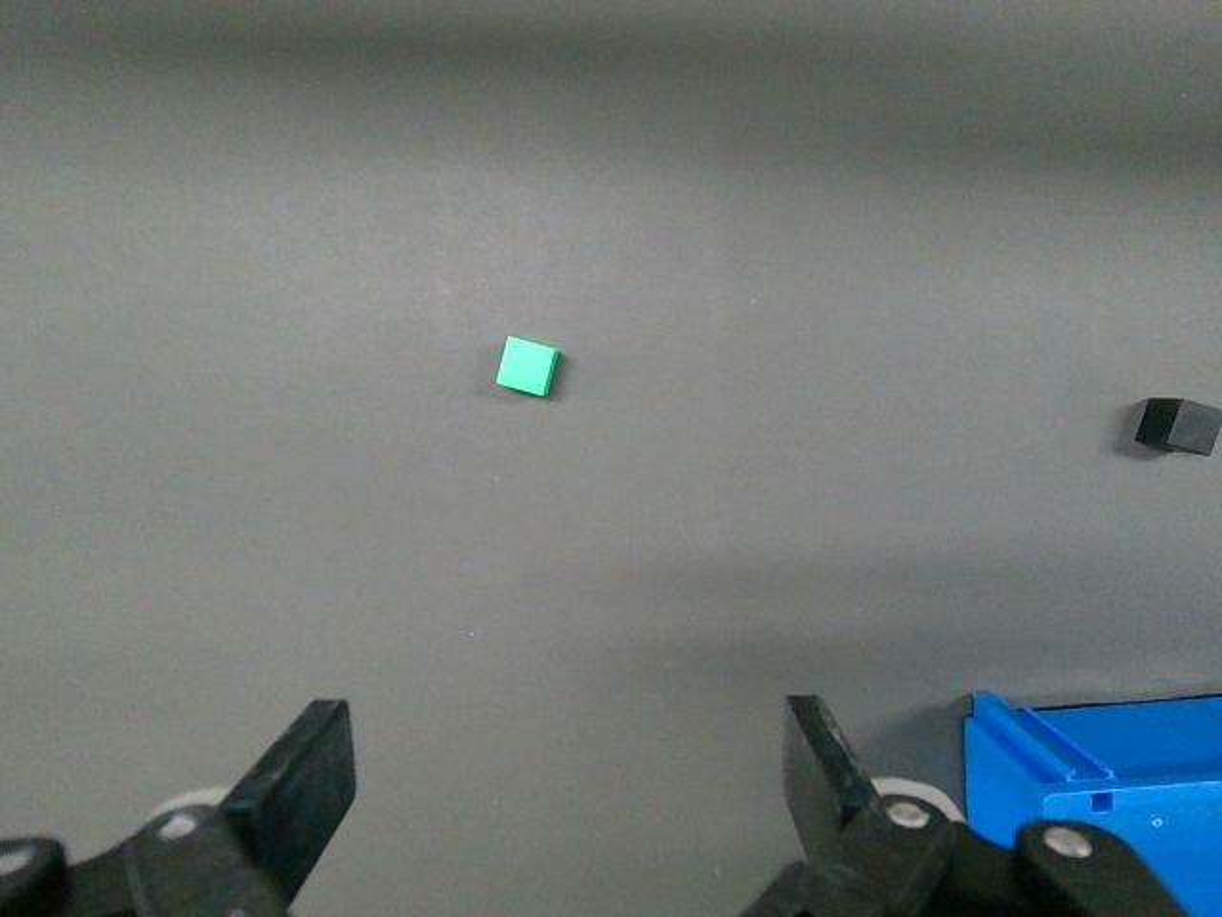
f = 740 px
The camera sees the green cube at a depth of 53.8 cm.
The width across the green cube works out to 3.8 cm.
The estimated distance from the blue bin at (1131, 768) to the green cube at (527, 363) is 49.6 cm.
